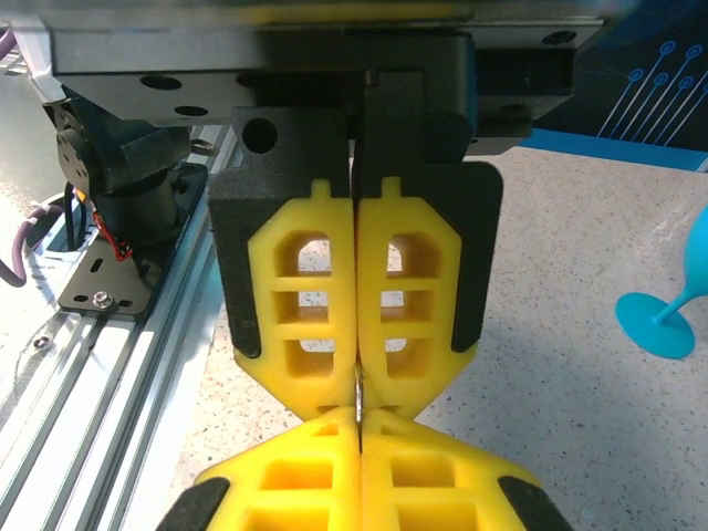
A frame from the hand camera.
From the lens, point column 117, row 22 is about 7 cm away.
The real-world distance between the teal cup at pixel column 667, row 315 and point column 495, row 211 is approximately 42 cm.
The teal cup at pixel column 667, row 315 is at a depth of 40 cm.
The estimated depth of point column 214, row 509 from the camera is 6 cm.
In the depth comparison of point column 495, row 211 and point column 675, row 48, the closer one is point column 495, row 211.
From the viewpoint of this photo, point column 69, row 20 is 7 cm away.
